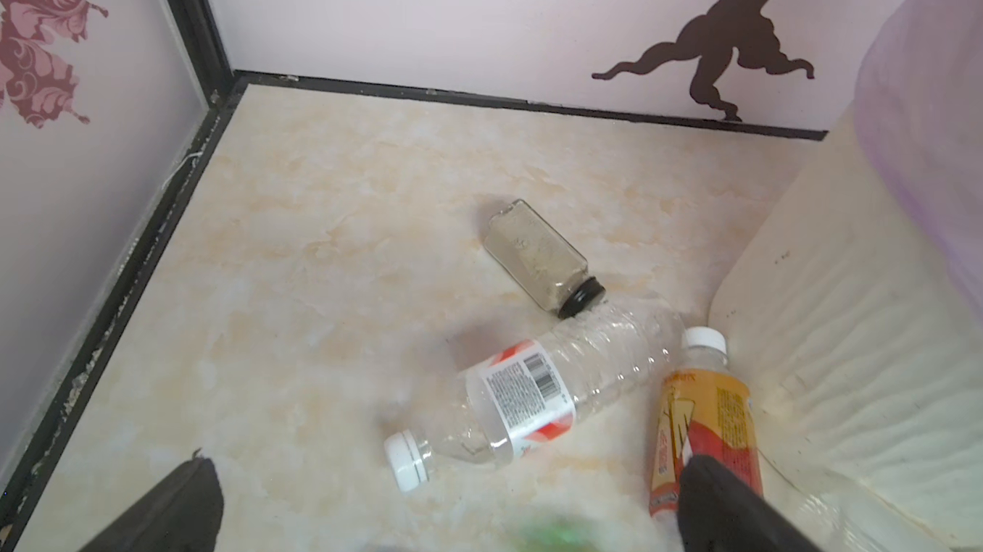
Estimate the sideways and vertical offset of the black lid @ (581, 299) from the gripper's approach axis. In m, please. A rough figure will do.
Move 0.11 metres to the right and 0.14 metres down.
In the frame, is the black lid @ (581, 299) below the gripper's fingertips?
No.
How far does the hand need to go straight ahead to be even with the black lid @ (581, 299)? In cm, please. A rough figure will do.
Estimated 25 centimetres.
